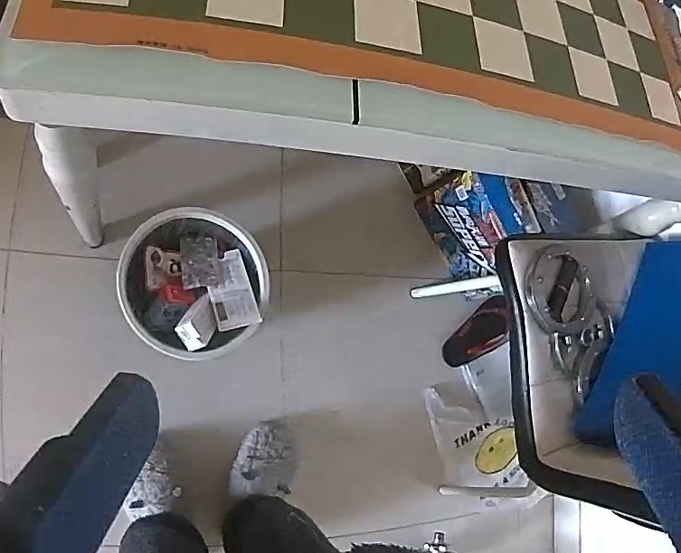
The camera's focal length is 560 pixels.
Distance of the spot at (511, 538) from the lens?
A) 247.4 centimeters
B) 131.0 centimeters
B
The spot at (387, 56) or the spot at (492, 221): which one is nearer the camera?
A) the spot at (492, 221)
B) the spot at (387, 56)
B
From this vantage point, how far off is the spot at (642, 323)?
A) 148.5 centimeters
B) 92.0 centimeters
B
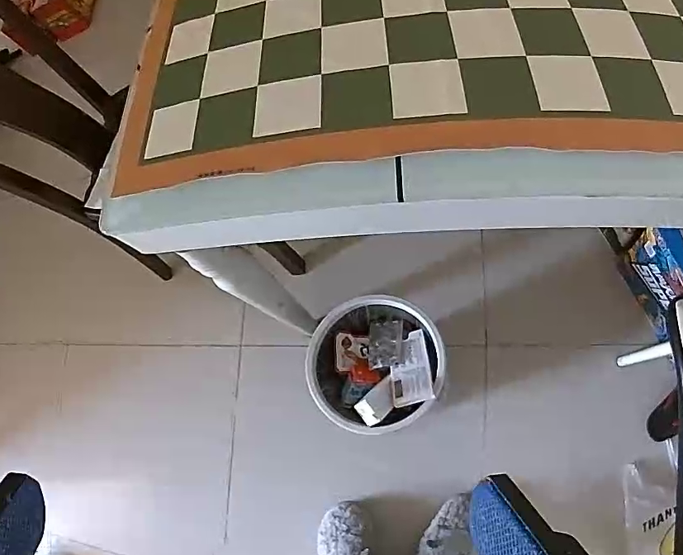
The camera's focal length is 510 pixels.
Distance of the spot at (672, 194) from the lens?
A) 42.0 centimeters
B) 9.0 centimeters
C) 25.1 centimeters
D) 15.0 centimeters
A
The spot at (55, 224) or the spot at (259, 32): which one is nearer the camera?
A) the spot at (55, 224)
B) the spot at (259, 32)
B
From this vantage point, how far off is the spot at (172, 533)?
A) 113.9 centimeters
B) 199.6 centimeters
A
